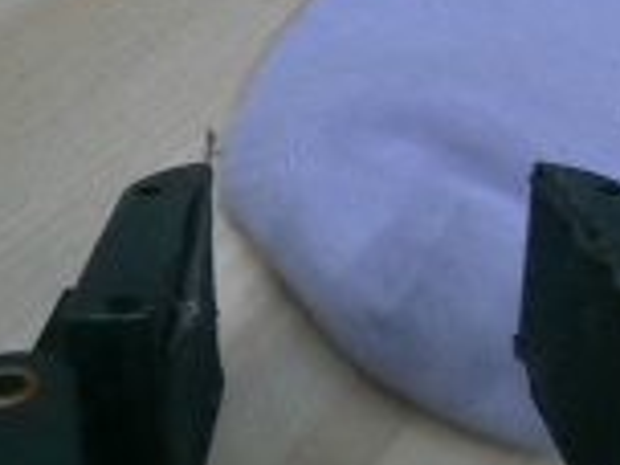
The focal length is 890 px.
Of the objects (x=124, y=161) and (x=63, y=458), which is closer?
(x=63, y=458)

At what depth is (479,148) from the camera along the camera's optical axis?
0.420 feet

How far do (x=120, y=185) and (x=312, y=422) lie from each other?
1.78 inches

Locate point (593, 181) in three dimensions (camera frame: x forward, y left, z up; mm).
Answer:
(92, -30, 5)

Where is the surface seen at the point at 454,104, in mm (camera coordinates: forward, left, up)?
(135, -22, 20)

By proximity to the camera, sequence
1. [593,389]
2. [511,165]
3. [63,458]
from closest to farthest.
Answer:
1. [63,458]
2. [593,389]
3. [511,165]

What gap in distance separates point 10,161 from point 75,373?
7.2cm

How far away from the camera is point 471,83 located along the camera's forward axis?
0.460ft

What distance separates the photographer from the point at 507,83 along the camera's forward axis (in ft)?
0.47

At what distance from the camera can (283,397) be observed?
123 mm

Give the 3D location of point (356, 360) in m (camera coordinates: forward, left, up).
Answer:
(0.125, -0.007, -0.018)

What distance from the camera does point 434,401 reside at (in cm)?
12.3

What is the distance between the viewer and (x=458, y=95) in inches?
5.38

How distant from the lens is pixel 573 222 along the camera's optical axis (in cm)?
8.6

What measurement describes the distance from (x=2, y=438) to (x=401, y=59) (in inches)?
3.86

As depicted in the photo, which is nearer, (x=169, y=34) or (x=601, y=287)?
(x=601, y=287)

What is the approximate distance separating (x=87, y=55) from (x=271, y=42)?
30 millimetres

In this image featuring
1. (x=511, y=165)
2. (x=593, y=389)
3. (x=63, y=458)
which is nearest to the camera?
(x=63, y=458)

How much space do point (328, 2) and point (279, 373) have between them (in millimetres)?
65

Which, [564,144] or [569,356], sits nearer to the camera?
[569,356]

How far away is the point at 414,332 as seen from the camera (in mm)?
123

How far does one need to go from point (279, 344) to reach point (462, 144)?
1.55 inches

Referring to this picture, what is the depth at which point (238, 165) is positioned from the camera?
0.443 feet
